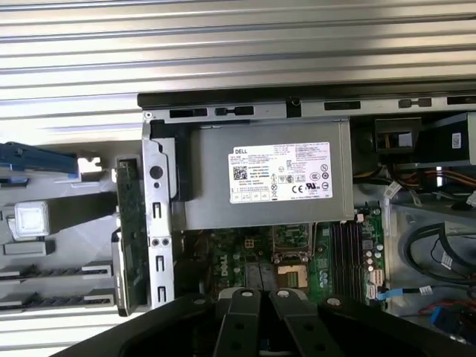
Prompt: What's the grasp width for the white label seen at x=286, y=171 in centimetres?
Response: Around 4.2 centimeters.

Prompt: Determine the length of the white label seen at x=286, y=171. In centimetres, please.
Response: Around 7.7 centimeters.

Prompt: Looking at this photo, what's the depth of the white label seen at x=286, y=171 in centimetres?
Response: Around 22.3 centimeters.

